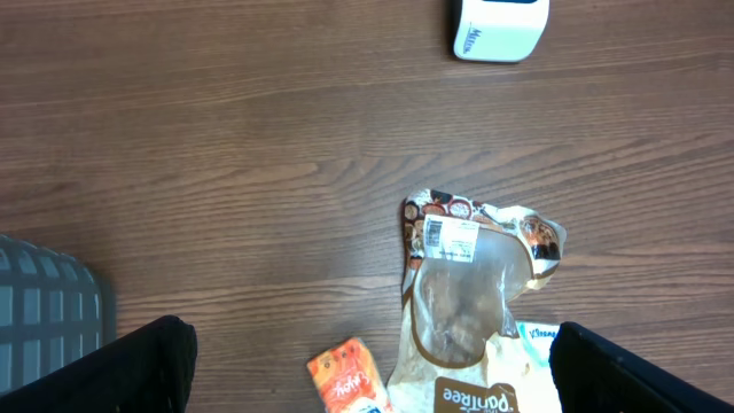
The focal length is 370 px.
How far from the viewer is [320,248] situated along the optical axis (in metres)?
0.374

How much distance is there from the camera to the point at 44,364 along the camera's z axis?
23.8 centimetres

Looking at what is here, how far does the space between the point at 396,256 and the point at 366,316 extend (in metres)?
0.065

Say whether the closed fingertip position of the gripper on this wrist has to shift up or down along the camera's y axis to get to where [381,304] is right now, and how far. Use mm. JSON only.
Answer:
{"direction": "down", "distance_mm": 60}

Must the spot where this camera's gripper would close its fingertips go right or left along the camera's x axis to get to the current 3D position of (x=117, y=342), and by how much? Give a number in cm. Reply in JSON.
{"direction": "left", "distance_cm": 5.1}

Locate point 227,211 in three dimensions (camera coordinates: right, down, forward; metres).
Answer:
(-0.145, 0.004, 0.381)

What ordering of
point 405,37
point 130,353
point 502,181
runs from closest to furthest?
point 130,353, point 502,181, point 405,37

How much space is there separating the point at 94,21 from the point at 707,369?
753mm

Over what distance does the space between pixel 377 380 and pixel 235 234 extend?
7.68 inches

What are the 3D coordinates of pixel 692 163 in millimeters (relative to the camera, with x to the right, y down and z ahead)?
(358, -49, 408)

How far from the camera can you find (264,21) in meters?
0.438

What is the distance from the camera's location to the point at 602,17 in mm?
453

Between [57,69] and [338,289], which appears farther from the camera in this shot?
[57,69]

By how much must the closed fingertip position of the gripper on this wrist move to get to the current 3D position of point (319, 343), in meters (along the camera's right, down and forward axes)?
(-0.046, 0.095, 0.257)

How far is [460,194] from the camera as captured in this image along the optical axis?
39.2 cm

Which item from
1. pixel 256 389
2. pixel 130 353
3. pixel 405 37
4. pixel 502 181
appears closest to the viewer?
pixel 130 353

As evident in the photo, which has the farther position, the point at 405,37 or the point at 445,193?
the point at 405,37

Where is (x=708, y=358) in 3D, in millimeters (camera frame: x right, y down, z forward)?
(329, 146, 359)

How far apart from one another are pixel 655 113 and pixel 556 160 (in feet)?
0.449

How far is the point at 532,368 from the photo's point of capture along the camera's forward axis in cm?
30.5

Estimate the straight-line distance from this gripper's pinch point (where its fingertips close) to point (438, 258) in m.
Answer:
0.266

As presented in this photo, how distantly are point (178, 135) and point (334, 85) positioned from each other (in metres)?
0.178

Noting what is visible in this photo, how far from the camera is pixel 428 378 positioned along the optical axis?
33.1 centimetres

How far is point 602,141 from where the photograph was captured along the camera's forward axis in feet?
1.351

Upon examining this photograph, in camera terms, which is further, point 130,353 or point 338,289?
point 338,289

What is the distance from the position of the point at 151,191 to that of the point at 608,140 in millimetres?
497

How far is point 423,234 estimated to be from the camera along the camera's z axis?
1.133 ft
